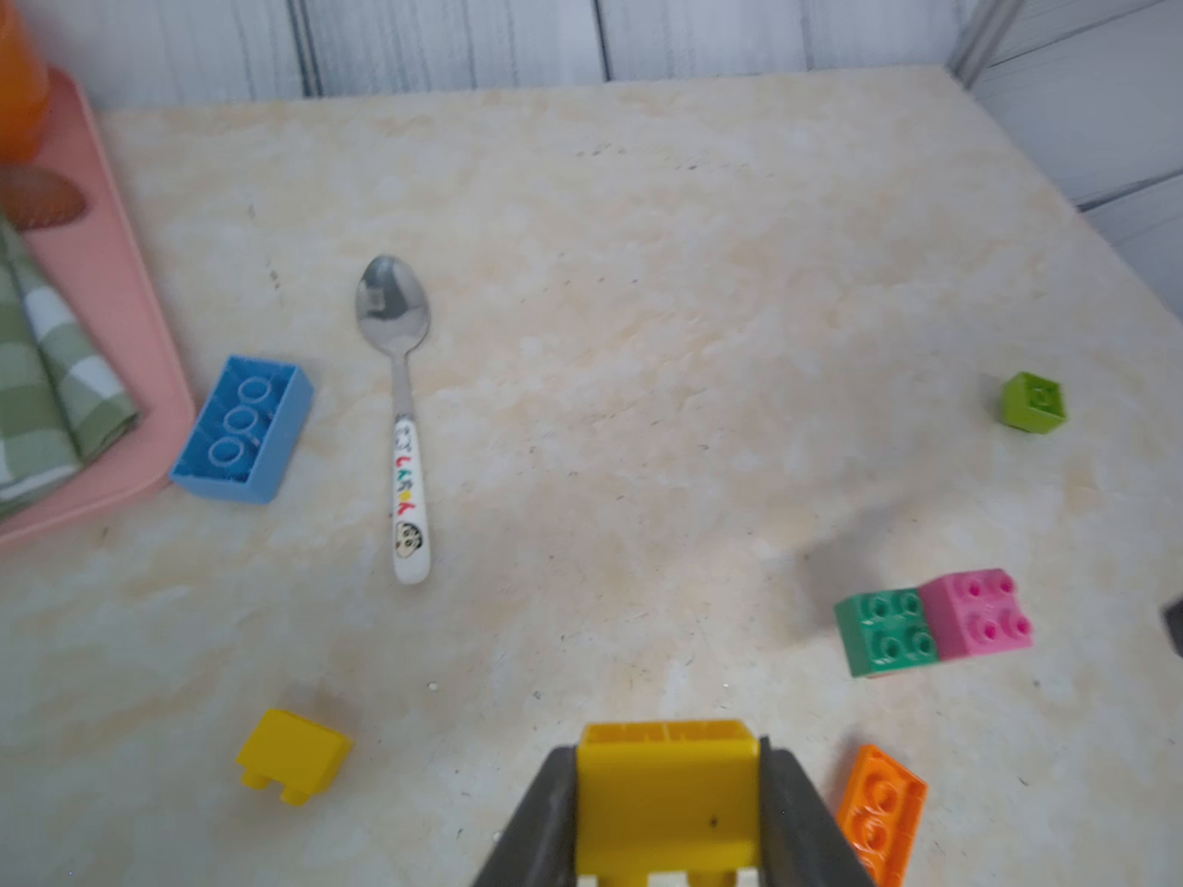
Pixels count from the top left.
Please estimate the real-world length of the small yellow brick at 293,753, taking its longest visible dimension.
Answer: I'd say 3.9 centimetres.
How far from the camera would you say the yellow lego brick at 667,808 is?
Answer: Somewhere near 8.4 centimetres.
How far back from the lens is the small yellow brick at 293,753?
Answer: The small yellow brick at 293,753 sits about 20.9 centimetres away.
